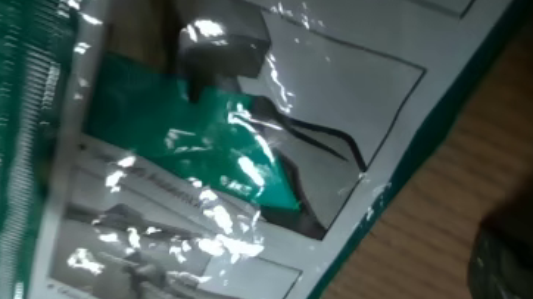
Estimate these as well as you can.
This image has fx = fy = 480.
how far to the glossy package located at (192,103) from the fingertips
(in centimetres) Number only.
3.5

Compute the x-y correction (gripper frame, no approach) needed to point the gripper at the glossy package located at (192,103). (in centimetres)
0.5 to the left and 3.3 up

